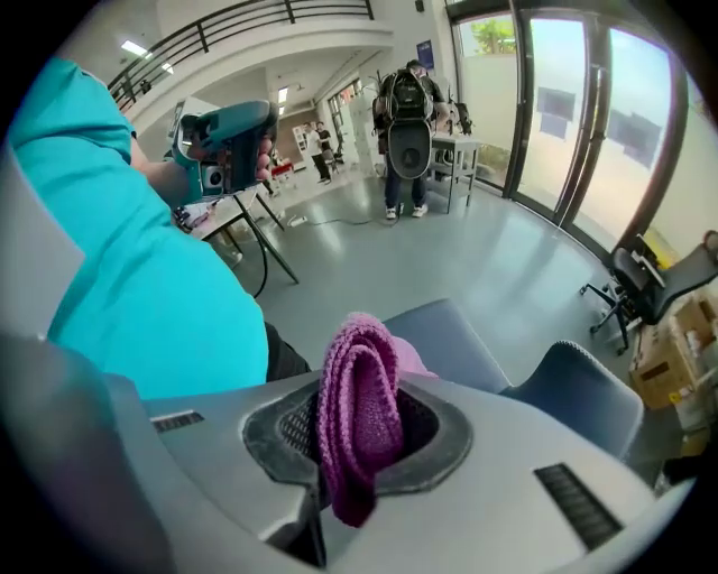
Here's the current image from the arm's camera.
The camera's distance to pixel <494, 350> comes out to 82 cm.
The camera's distance to pixel <376, 218> comes out to 188 cm.
The camera's distance to pixel <348, 253> comes out to 155 cm.
The camera's distance to pixel <499, 228> comes out to 147 cm.
The camera's distance to pixel <399, 324> comes out to 59 cm.
The camera's distance to pixel <403, 270> comes out to 132 cm.
From the lens, pixel <256, 206> is about 267 cm away.
